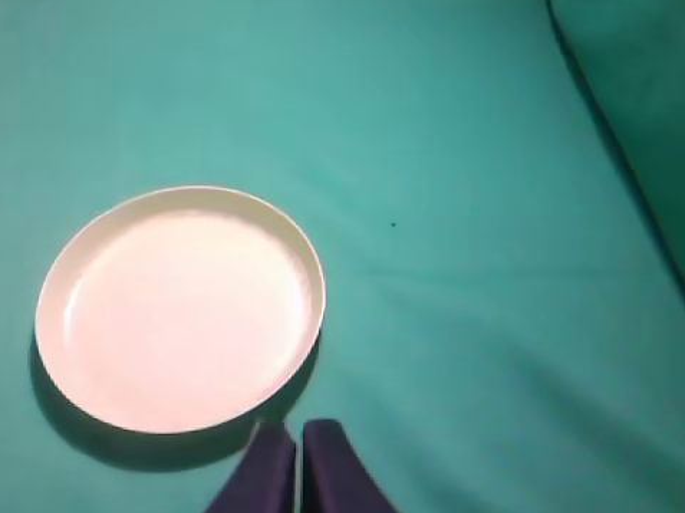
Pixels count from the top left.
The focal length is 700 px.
Query: The plate width? Use centimeters. A rough figure will do. Reply in plain English.
Result: Measured across, the plate comes to 18 cm.
Query: How far does the camera sit from the plate? Use centimeters. A rough figure will do. Reply in plain English.
Result: Looking through the camera, the plate is about 47 cm away.
